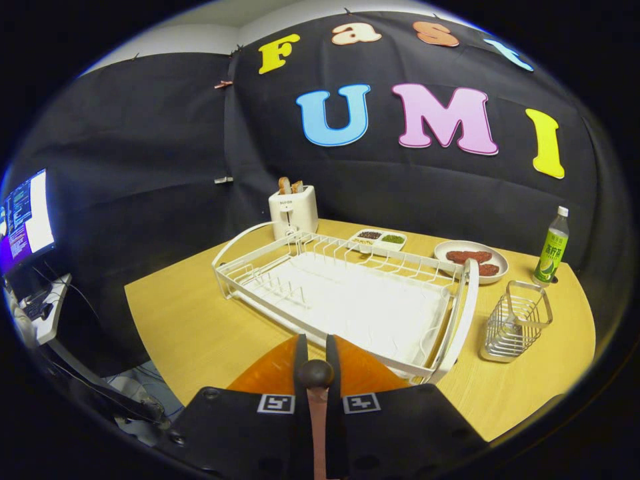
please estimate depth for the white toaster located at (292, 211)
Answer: I'd say 585 mm.
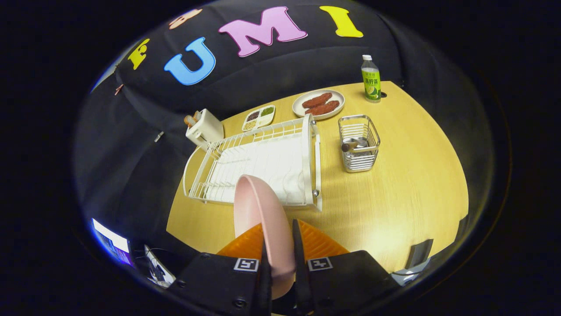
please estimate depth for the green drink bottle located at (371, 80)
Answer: I'd say 316 mm.
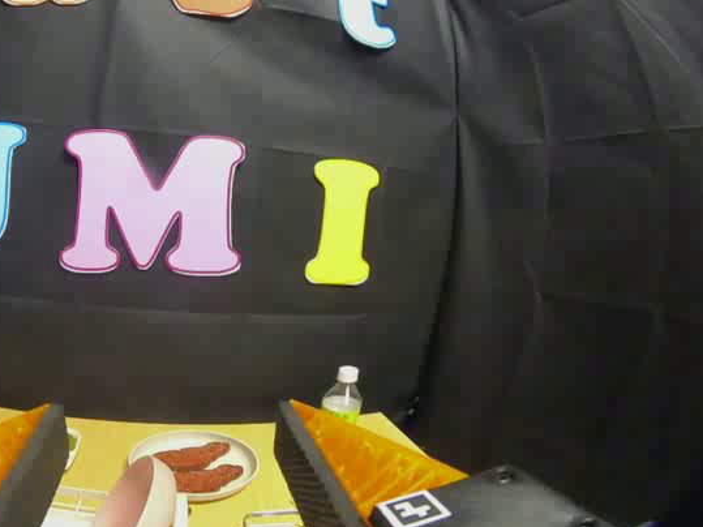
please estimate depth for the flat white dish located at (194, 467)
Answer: I'd say 555 mm.
